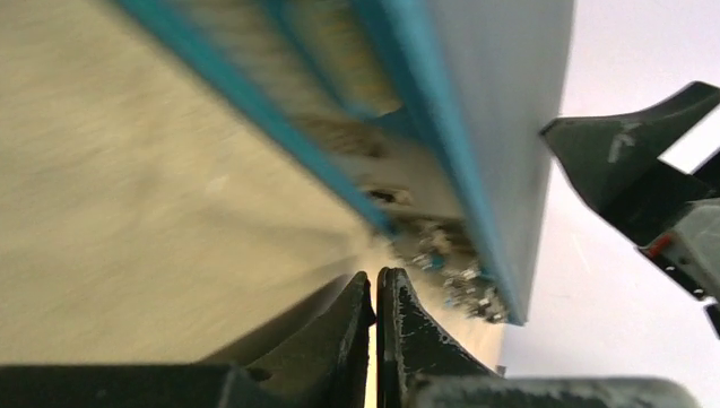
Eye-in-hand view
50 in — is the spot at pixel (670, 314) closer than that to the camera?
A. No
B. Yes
B.
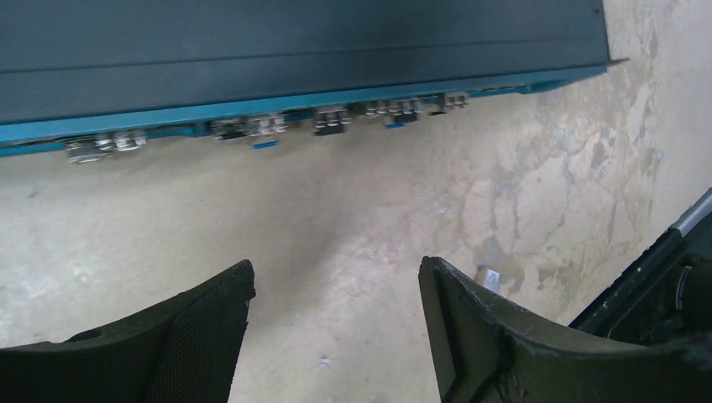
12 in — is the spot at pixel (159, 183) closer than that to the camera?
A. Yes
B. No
A.
